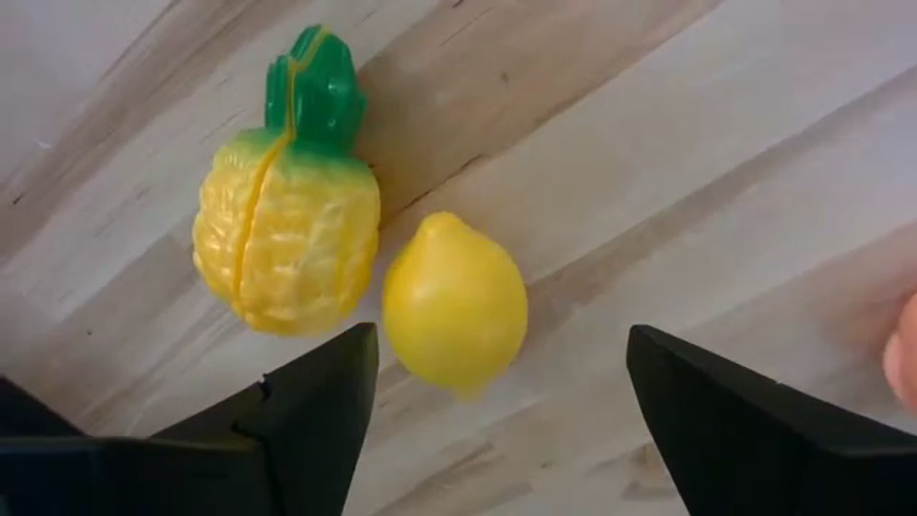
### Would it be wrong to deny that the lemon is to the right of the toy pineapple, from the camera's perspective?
yes

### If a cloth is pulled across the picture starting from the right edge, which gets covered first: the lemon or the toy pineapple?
the lemon

